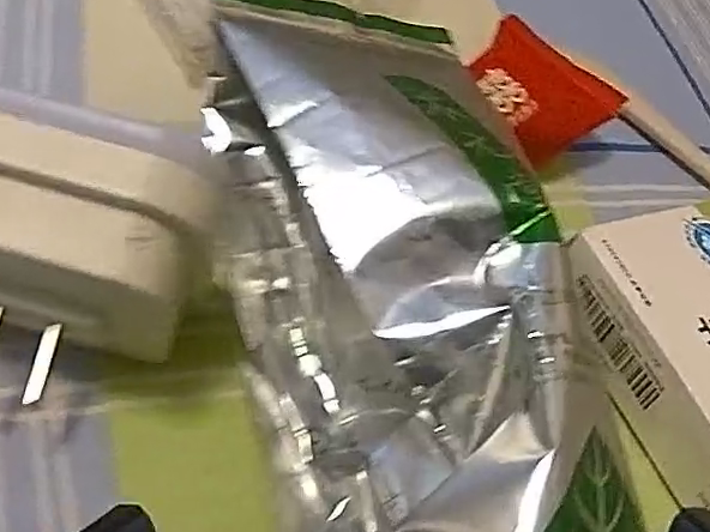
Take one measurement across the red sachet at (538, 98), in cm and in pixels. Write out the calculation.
Actual size ~ 3.9 cm
Edges: (481, 55), (586, 134)
Size in the image = sqrt((586 - 481)**2 + (134 - 55)**2) = 131 px
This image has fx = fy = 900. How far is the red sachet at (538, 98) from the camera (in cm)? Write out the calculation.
Depth = focal length * actual size / size in the image = 900 * 3.9 / 131 = 26.8 cm
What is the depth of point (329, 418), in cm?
16.2
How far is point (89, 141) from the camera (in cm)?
14.6
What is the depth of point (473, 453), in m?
0.155
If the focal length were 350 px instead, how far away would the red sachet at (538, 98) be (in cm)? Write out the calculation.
Depth = focal length * actual size / size in the image = 350 * 3.9 / 131 = 10.4 cm
